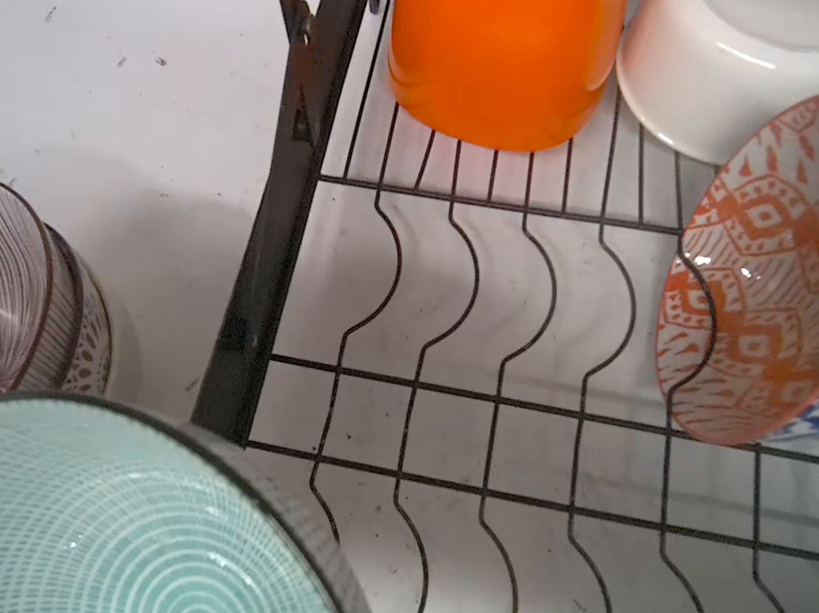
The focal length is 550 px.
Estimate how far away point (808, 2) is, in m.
0.220
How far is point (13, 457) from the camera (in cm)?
10.7
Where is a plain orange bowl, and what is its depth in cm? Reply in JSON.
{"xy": [506, 28], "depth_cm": 22.0}
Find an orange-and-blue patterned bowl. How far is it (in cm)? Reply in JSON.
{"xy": [803, 273], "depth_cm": 22.8}
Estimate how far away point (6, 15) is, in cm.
34.4
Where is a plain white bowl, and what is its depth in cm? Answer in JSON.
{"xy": [768, 28], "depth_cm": 21.8}
